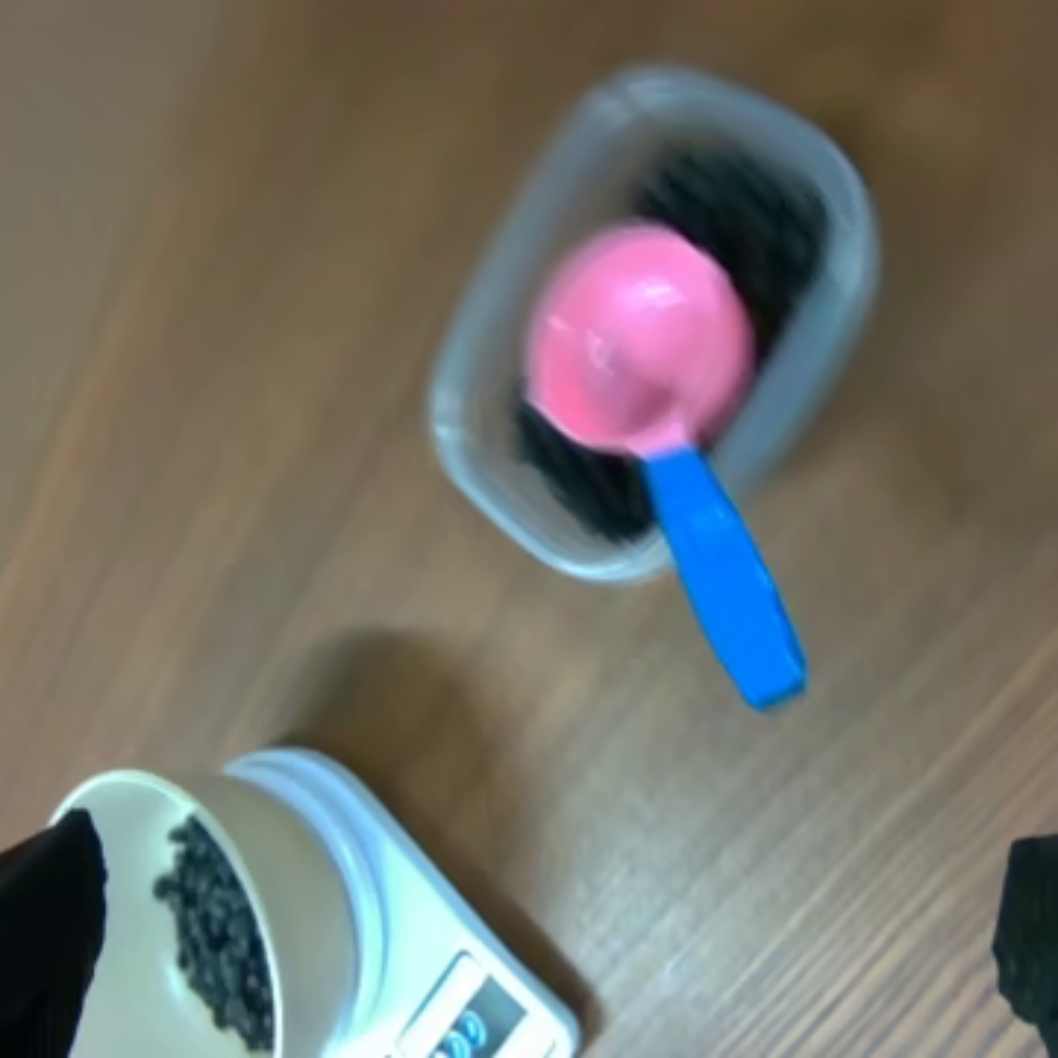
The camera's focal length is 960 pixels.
- If you faced the camera, which of your ears, left or right, would be farther from the blue handle?
- right
- If you had to point to where the blue handle isn't, would you point left or right of centre?
- left
